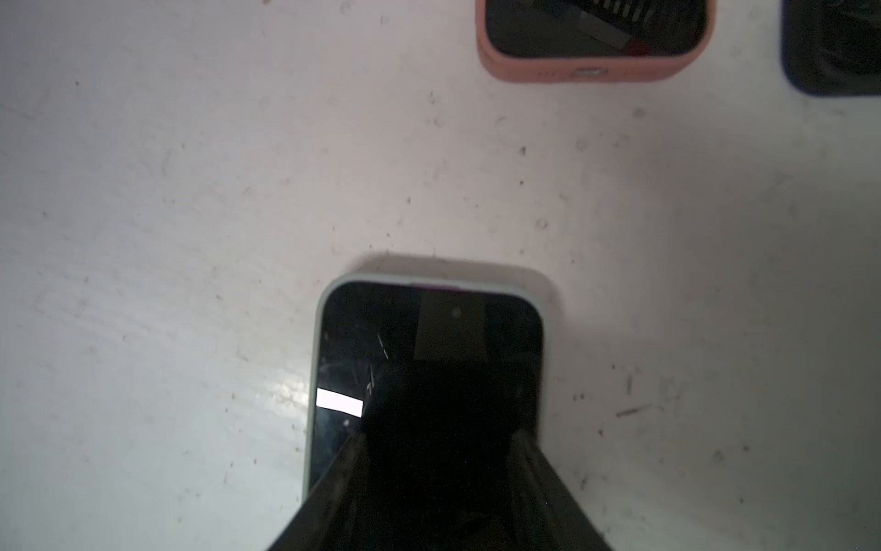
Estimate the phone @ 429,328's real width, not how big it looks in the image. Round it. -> 0.07 meters
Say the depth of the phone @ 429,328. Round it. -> 0.09 meters
